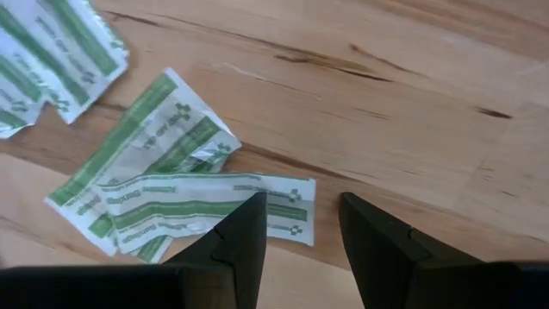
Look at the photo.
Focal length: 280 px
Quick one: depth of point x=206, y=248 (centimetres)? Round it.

6 centimetres

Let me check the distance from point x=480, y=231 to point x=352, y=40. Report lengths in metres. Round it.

0.08 metres

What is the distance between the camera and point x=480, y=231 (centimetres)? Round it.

10 centimetres

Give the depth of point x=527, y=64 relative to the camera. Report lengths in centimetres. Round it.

8 centimetres

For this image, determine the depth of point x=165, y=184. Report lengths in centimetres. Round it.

11 centimetres

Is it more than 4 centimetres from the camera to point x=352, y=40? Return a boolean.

true

